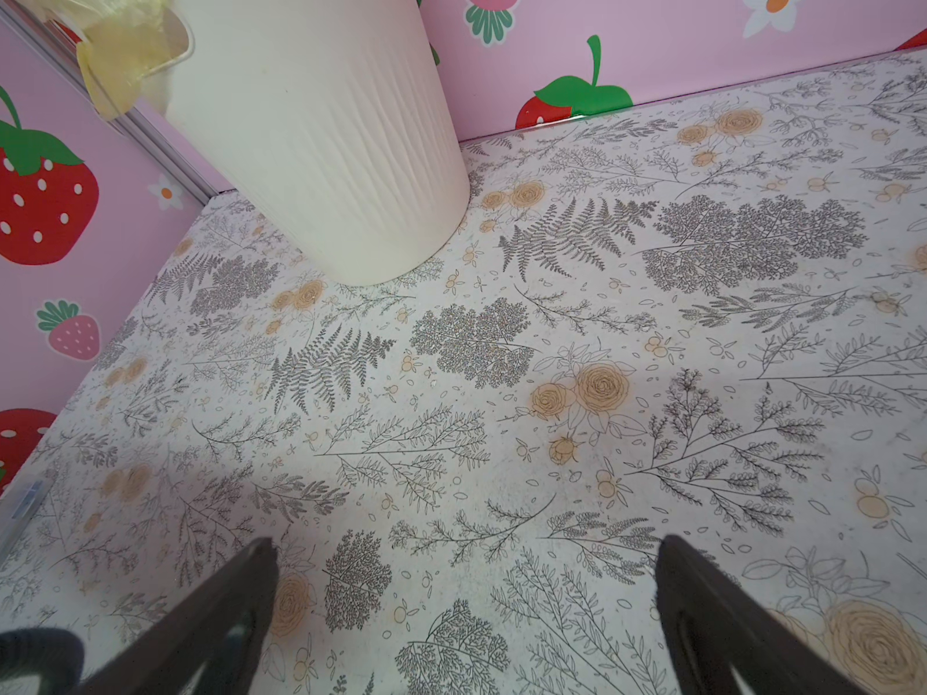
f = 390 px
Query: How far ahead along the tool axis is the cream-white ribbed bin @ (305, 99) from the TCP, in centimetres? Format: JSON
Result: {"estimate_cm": 27.0}
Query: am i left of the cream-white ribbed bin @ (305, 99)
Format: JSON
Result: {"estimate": false}
